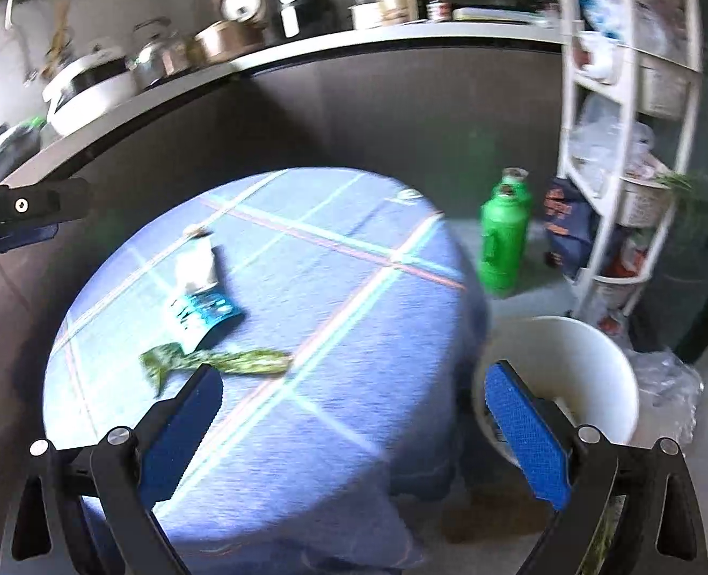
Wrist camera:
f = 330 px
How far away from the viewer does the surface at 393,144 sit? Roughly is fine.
107 cm

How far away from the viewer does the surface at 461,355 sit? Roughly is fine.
26 cm

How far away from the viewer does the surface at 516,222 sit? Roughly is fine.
79 cm

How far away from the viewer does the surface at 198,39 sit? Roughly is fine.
92 cm

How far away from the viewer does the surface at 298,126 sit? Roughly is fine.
109 cm

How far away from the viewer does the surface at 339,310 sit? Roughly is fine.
28 cm

